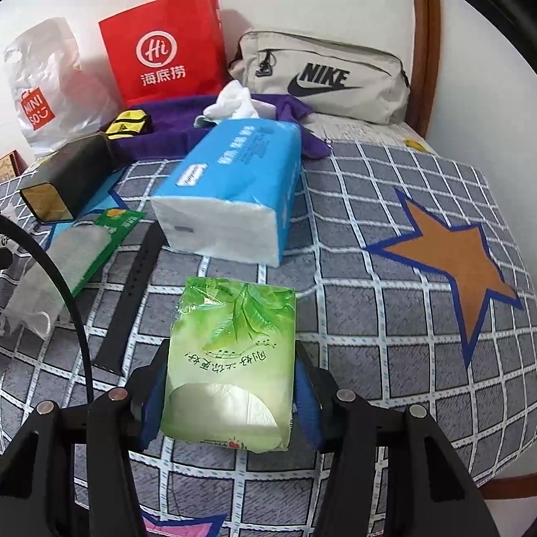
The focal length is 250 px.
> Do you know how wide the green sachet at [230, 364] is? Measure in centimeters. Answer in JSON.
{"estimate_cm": 5}
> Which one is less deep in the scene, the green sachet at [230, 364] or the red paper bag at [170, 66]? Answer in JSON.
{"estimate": "green sachet"}
